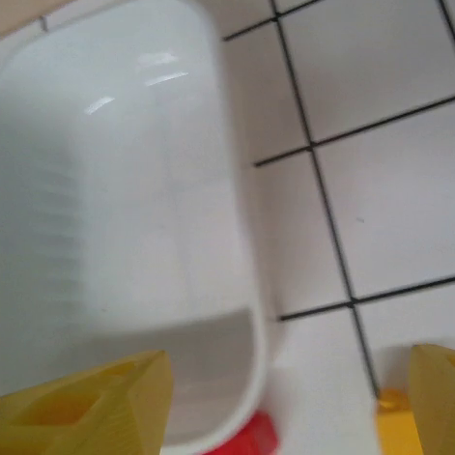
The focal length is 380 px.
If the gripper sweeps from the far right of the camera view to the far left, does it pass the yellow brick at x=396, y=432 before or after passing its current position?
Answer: before
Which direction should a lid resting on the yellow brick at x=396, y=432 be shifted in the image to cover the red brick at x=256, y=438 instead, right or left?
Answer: left
